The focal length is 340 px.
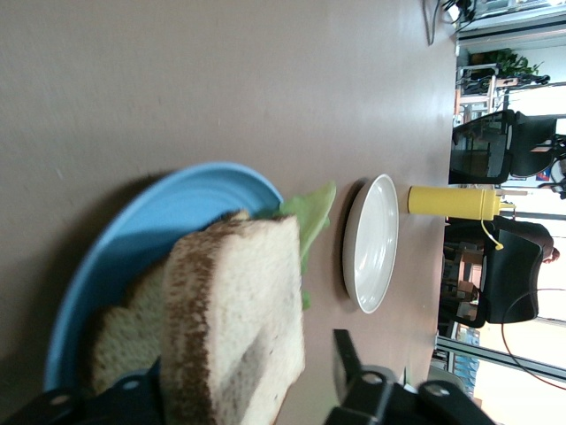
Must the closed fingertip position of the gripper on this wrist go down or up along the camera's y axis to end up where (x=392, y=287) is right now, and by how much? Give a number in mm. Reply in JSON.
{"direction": "down", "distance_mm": 83}

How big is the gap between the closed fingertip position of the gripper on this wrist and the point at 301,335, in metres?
0.03

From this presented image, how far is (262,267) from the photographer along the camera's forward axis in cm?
14.2

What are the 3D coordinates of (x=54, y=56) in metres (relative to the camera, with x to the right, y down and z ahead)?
(-0.101, -0.070, 0.149)

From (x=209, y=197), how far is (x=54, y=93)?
0.10 meters

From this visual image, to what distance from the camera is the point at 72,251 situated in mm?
162

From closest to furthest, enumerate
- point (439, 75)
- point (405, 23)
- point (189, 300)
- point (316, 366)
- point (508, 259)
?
point (189, 300) < point (316, 366) < point (405, 23) < point (439, 75) < point (508, 259)

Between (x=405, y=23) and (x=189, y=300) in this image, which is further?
(x=405, y=23)

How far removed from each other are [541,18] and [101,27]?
4.526 feet

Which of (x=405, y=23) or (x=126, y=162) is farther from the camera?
(x=405, y=23)

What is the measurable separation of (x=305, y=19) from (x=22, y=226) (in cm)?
29.4

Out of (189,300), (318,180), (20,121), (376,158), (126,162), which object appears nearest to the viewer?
(189,300)

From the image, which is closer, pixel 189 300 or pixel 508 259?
pixel 189 300

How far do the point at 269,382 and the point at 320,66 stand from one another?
0.31 meters

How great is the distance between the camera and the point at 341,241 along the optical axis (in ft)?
1.47

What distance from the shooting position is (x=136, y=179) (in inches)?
7.40

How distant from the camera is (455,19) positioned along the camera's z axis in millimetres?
1100

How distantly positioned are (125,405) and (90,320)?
0.249ft

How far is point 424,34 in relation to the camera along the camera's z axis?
0.76 m

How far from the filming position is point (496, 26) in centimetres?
115.4

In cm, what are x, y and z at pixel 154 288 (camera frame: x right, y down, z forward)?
(-7.0, 3.8, 18.3)

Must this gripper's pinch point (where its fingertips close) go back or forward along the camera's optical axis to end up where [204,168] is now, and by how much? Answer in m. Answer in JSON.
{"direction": "forward", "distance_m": 0.037}

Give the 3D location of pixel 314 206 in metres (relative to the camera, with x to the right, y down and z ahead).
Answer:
(0.023, -0.008, 0.279)

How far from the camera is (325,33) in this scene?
36.2 cm

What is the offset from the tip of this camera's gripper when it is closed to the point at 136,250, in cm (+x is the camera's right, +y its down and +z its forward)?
(-6.9, -4.4, 1.8)

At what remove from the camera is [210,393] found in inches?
4.10

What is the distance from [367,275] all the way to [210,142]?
37.3 cm
